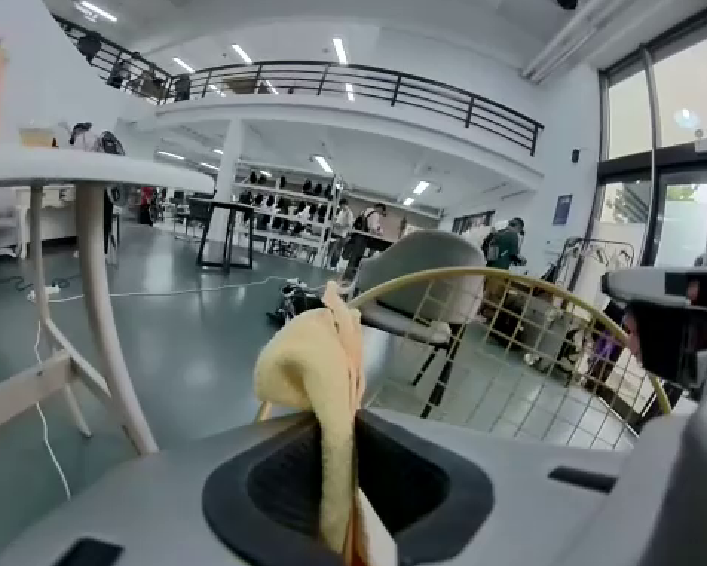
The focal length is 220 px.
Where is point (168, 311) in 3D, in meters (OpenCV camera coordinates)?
(-1.184, 0.166, 1.159)

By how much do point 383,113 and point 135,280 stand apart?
3.79 m

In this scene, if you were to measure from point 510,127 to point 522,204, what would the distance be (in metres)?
1.41

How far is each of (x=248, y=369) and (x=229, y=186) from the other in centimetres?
378.0

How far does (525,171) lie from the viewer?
3035 mm

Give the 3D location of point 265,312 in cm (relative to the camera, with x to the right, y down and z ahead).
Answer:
(-64.5, 21.3, 154.0)

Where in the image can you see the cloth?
[315, 373]

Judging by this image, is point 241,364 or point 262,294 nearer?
point 241,364

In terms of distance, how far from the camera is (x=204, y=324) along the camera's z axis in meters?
1.16

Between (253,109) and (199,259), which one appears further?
(253,109)

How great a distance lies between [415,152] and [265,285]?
11.129 ft

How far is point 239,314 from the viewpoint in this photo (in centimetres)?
141.2

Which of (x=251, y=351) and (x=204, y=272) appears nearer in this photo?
(x=251, y=351)

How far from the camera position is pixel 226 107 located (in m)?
3.12

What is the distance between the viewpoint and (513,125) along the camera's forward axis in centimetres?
306.9

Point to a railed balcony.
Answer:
[358, 76]

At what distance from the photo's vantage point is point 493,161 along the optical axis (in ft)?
10.08

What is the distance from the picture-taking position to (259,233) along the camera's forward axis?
155.88 inches

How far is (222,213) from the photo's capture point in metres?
3.73
